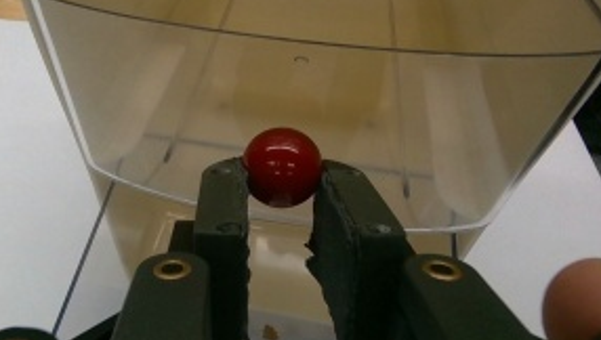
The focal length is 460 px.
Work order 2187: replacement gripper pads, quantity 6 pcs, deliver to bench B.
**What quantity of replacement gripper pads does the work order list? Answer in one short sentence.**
The work order lists 6 pcs of replacement gripper pads.

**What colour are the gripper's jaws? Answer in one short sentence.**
The gripper's jaws are dark grey, close to black.

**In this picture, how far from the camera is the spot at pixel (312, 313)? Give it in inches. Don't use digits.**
Nine inches

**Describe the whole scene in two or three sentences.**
A dark two-jawed gripper holds a shiny red ball between its tips. Behind it is a large see-through plastic container, with white surface visible on either side. Part of a rounded, brownish object shows at the lower right edge.

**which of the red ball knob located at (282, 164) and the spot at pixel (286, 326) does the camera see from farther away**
The spot at pixel (286, 326)

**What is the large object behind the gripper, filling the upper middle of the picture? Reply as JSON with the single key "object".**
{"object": "clear plastic container"}

